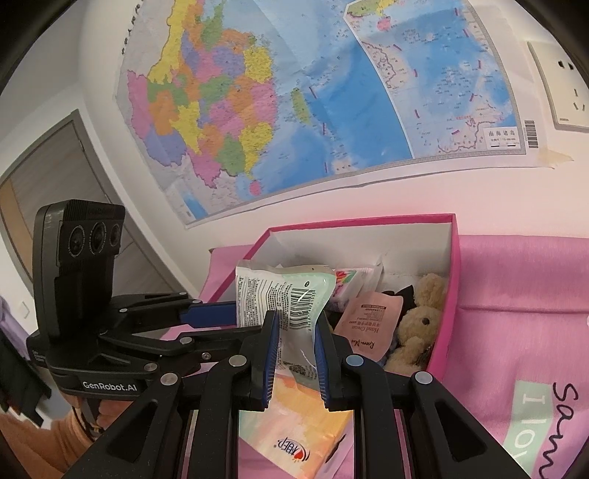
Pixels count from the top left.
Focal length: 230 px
how much further is the flat pastel tissue pack near (295, 427) than the spot at pixel (372, 410) from the cam
Answer in cm. -> 9.2 centimeters
please estimate depth for the pink box near (455, 265)
Answer in cm. -> 15.2 centimeters
Measure the spot at pixel (490, 263) to the pink sachet near (368, 328), straight line. Answer in cm. -> 16.1 centimeters
Nearer to camera: the pink sachet near (368, 328), or the teddy bear near (420, 324)? -> The teddy bear
Along the viewing direction, how far away is the spot at pixel (448, 383) (cm)? -> 15.1 centimeters
